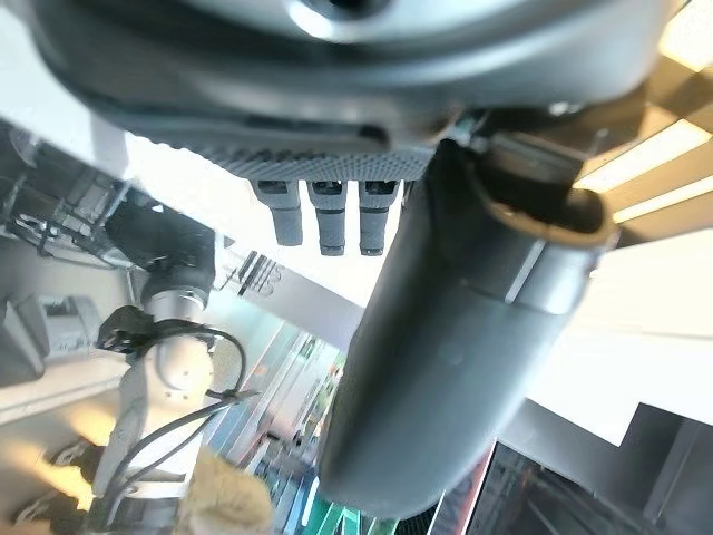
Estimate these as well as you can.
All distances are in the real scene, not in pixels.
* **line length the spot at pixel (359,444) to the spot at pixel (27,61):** 141 mm.
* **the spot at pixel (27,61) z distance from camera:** 96 mm.
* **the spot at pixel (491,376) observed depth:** 65 mm.
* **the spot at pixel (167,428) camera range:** 316 mm.
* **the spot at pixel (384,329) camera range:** 68 mm.
